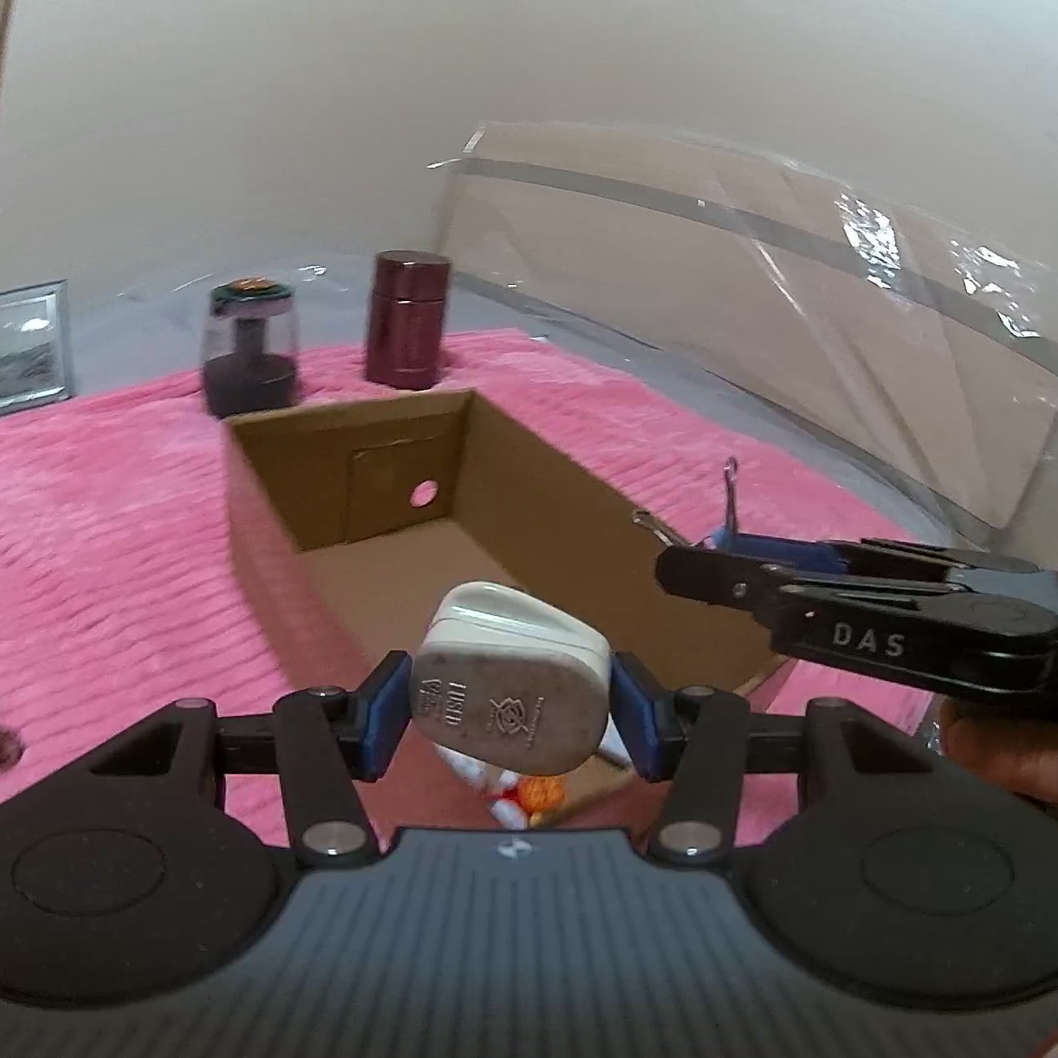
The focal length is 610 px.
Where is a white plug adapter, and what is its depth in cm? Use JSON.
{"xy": [509, 684], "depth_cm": 13.3}
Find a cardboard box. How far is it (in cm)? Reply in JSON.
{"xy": [546, 480], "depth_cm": 45.5}
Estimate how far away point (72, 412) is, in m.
0.610
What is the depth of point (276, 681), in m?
0.371
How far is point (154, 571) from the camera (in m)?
0.427
